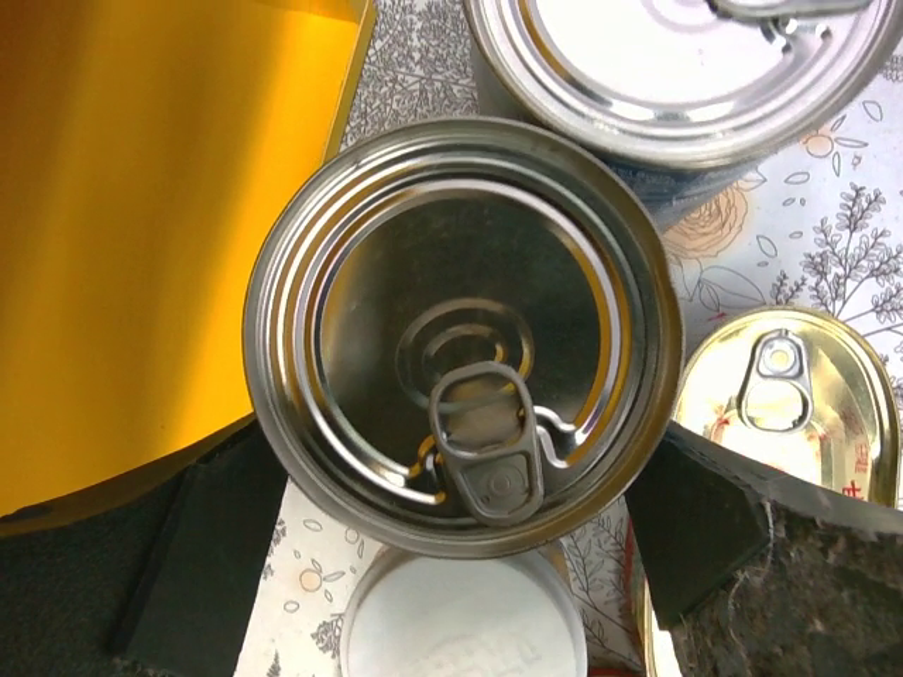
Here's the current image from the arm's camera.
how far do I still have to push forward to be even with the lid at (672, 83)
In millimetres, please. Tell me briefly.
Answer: Around 26 millimetres forward.
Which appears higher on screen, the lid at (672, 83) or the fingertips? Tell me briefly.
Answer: In the picture, the lid at (672, 83) appears higher than the fingertips.
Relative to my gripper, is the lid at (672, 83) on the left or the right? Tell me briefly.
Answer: It's right for the lid at (672, 83).
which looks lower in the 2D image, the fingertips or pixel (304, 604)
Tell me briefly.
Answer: In the 2D image, pixel (304, 604) appears lower than the fingertips.
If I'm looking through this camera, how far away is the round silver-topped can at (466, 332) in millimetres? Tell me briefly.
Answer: It's about 98 millimetres away.
